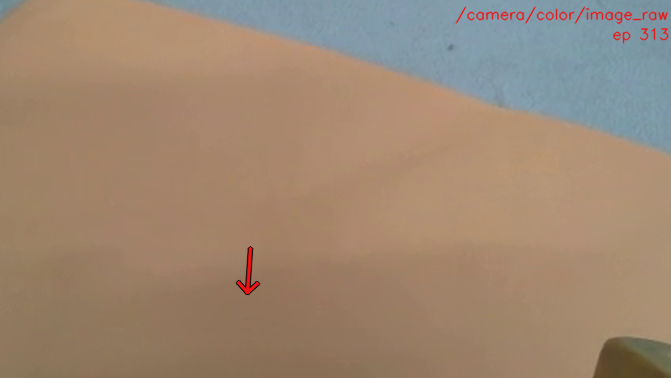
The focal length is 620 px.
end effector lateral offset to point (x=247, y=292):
0.9 centimeters left.
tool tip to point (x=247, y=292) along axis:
7.4 centimeters.
